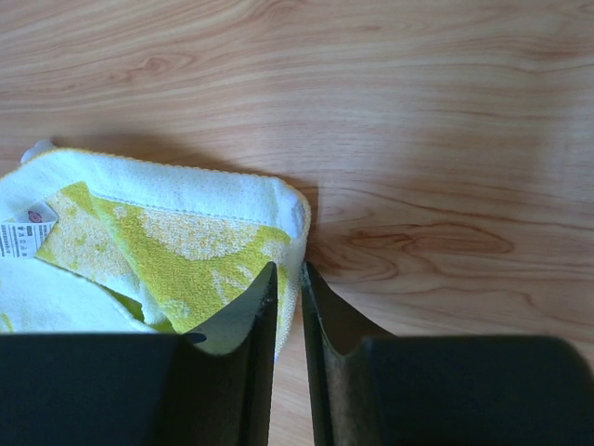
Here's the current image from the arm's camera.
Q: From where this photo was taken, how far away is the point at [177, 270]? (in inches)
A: about 6.5 in
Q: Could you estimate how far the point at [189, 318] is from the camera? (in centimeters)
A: about 16.6 cm
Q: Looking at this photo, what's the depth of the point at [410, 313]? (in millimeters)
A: about 134 mm
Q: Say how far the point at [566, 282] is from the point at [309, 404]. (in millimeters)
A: about 131 mm
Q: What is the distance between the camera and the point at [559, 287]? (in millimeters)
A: about 106 mm
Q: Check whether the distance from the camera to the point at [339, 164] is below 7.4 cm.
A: no
